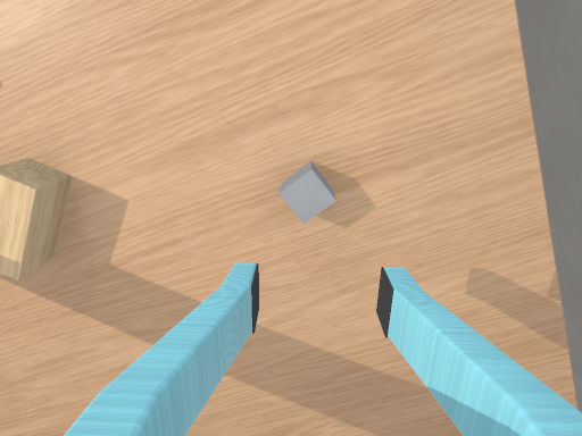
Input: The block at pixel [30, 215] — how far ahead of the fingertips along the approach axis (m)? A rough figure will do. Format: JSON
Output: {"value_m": 0.09}
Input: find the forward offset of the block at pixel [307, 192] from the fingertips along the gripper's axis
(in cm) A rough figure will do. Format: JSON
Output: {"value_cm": 10}
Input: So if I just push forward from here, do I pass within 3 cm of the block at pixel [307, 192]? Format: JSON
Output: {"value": true}
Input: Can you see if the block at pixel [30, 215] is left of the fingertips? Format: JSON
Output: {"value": true}
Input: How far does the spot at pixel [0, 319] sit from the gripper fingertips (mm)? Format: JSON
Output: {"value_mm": 334}
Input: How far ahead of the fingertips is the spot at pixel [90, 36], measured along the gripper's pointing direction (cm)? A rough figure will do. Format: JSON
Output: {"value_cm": 13}
